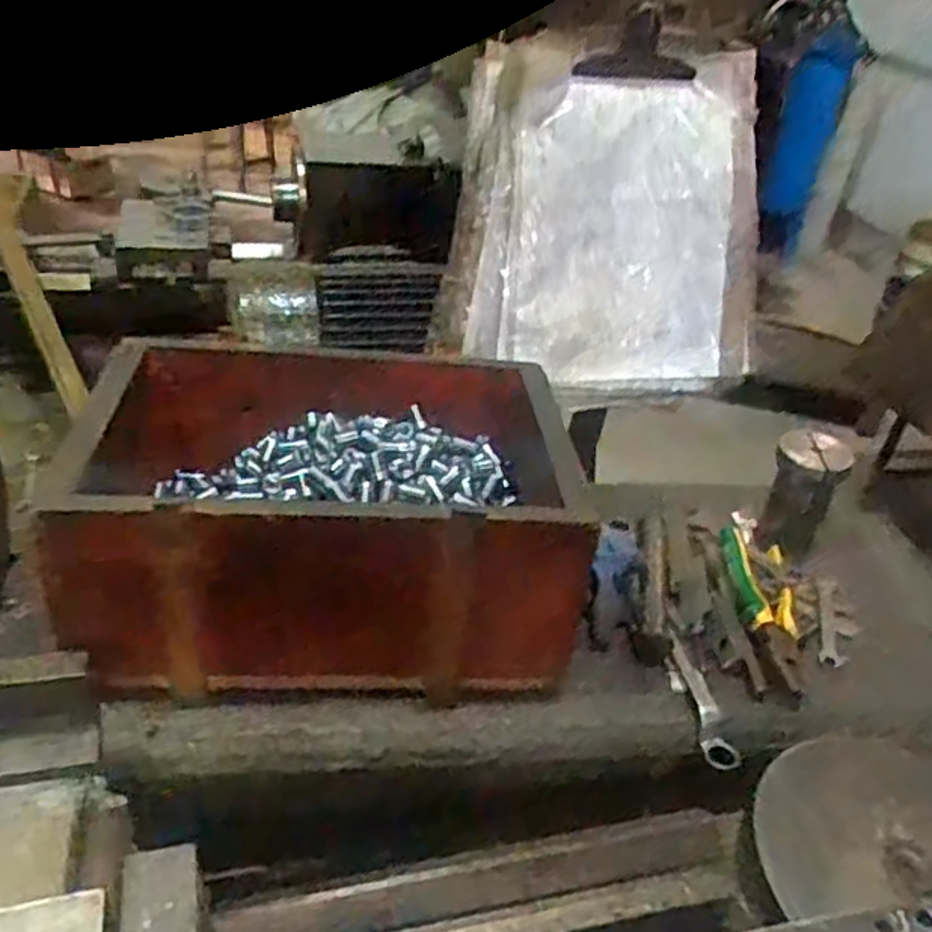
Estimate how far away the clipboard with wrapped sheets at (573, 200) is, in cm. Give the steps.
Edge pixels: (580, 48), (580, 405)
Physical size ≈ 33.2 cm
Size in the image = 405 - 48 = 357 px
Focal length ≈ 850 px
Depth = focal length * physical size / size in the image = 850 * 33.2 / 357 = 79.0 cm
